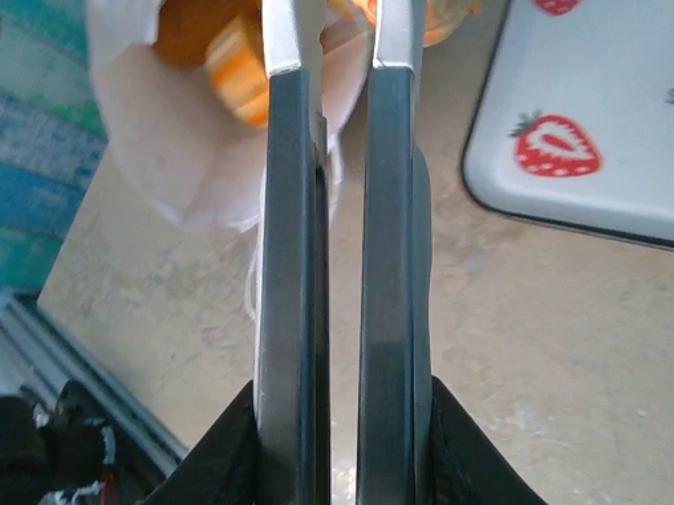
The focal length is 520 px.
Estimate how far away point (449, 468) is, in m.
0.07
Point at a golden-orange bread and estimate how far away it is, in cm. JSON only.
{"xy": [236, 53], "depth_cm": 39.3}
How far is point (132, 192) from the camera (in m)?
0.64
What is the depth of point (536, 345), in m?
0.34
